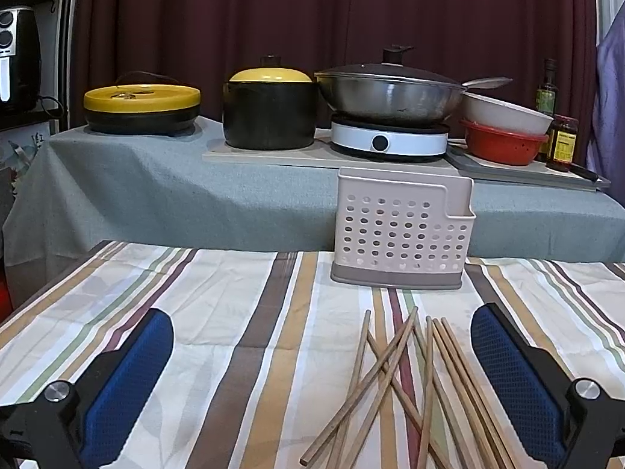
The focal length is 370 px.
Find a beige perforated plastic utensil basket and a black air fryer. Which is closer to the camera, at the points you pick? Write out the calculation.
Beige perforated plastic utensil basket: at (404, 228), depth ≈ 45.6 cm
Black air fryer: at (26, 81), depth ≈ 71.7 cm
Depths: 45.6 < 71.7
Closer to the camera: beige perforated plastic utensil basket
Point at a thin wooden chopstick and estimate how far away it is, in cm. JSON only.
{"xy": [364, 331], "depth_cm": 37.9}
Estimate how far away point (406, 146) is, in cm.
66.4
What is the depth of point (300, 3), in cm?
100.5
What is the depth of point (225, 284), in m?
0.463
